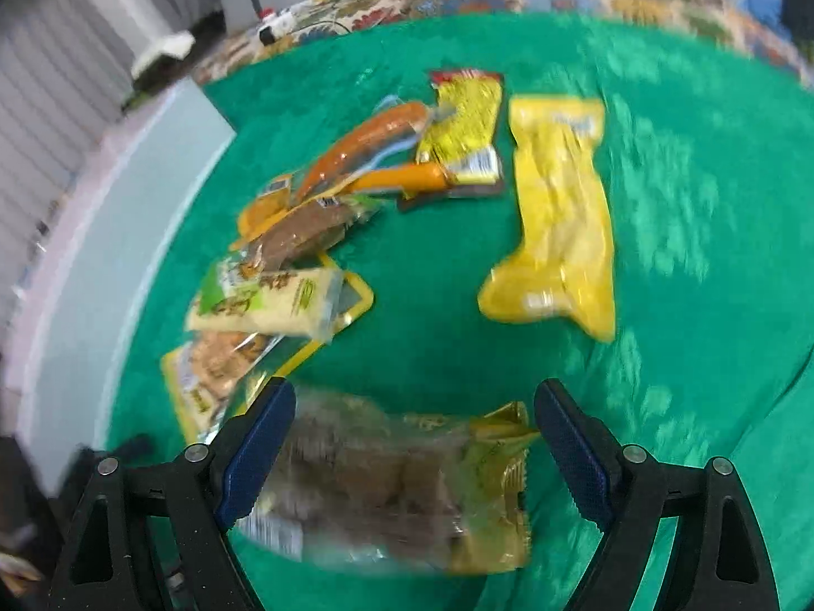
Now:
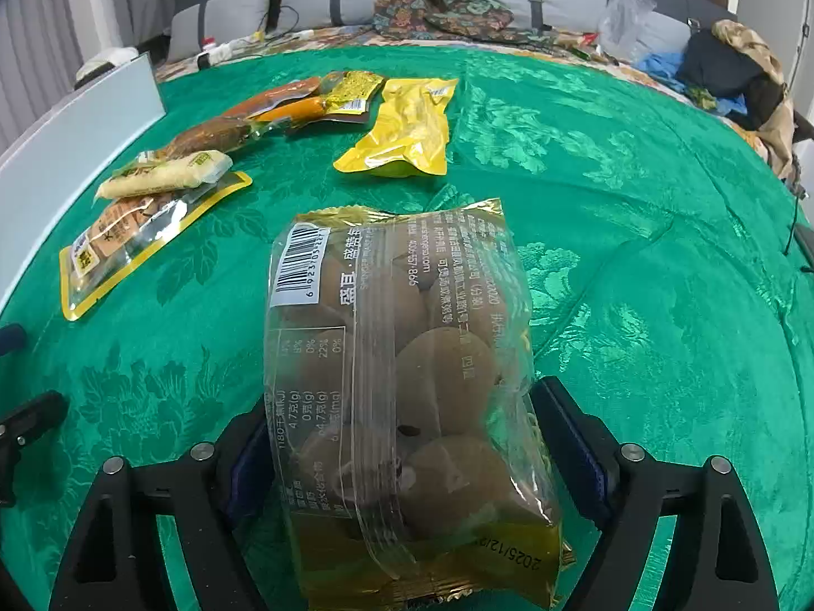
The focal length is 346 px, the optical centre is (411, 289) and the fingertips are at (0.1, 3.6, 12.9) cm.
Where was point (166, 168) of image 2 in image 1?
[264, 312]
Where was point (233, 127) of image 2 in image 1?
[331, 223]
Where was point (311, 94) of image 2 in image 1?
[420, 141]
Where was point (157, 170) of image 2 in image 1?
[254, 313]
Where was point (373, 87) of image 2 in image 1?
[494, 110]
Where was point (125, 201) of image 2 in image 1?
[225, 333]
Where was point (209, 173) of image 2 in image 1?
[321, 317]
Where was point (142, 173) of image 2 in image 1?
[235, 313]
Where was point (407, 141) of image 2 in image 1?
[570, 270]
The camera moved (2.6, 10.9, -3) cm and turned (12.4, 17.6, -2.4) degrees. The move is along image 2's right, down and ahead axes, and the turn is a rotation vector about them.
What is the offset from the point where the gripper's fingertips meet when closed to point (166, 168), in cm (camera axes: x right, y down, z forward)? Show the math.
Same point in image 1: (264, 312)
Lens distortion: too large to triangulate
Estimated depth ~ 15.7 cm
Right of the camera ~ -14.5 cm
Down from the camera ~ -7.2 cm
Offset = (right, down, depth) - fingertips = (-14.5, -7.2, 15.7) - (0.1, 3.6, 12.9) = (-14.6, -10.8, 2.8) cm
Between the fingers? no
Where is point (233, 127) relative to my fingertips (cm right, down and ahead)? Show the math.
Same point in image 1: (331, 223)
Lens distortion: too large to triangulate
Estimated depth ~ 19.7 cm
Right of the camera ~ -12.4 cm
Down from the camera ~ -11.3 cm
Offset = (right, down, depth) - fingertips = (-12.4, -11.3, 19.7) - (0.1, 3.6, 12.9) = (-12.5, -14.9, 6.8) cm
Between the fingers? no
